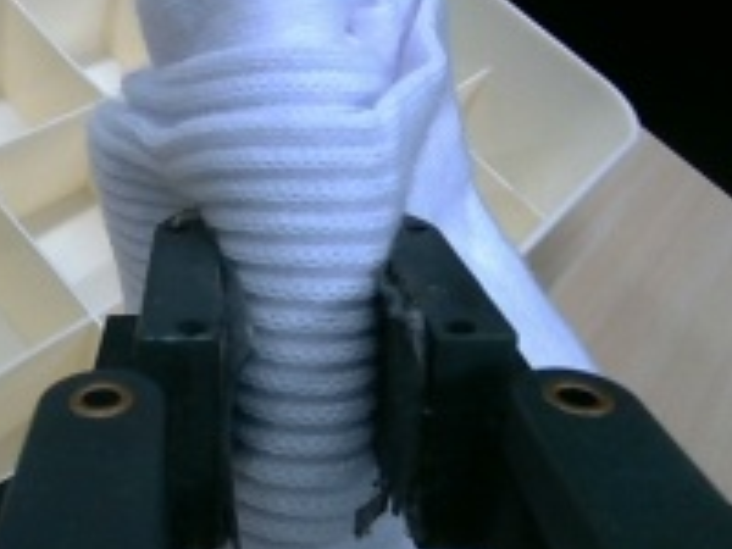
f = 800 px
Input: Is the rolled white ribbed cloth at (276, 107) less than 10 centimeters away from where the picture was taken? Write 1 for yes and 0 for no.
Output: 1
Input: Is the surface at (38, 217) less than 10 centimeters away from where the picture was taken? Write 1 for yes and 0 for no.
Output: 0
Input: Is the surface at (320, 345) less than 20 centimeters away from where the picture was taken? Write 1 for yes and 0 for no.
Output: 1
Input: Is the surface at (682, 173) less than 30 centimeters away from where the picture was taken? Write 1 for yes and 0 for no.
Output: 0
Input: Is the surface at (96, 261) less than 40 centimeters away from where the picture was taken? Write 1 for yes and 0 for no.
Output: 1
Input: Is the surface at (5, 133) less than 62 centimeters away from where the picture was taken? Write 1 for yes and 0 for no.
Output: 1
